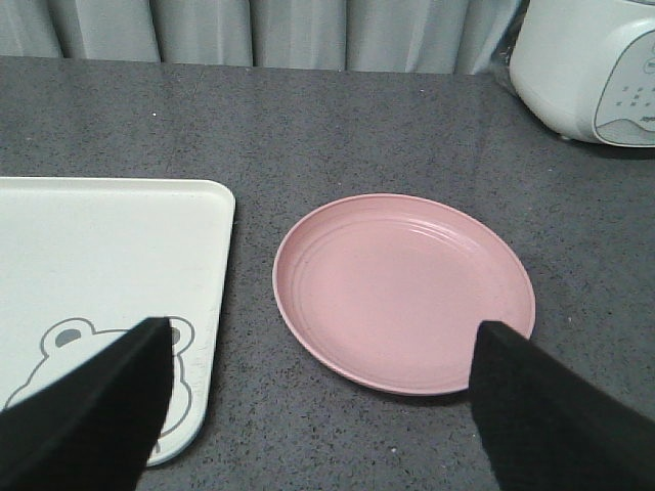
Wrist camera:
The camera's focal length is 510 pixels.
**My fingers vs the plate at 387,280: how far apart, left to right?
A. right by 2.0 inches
B. left by 2.0 inches**
A

**So how far away from us is the plate at 387,280 in this picture?
A. 16.4 inches
B. 23.5 inches**
A

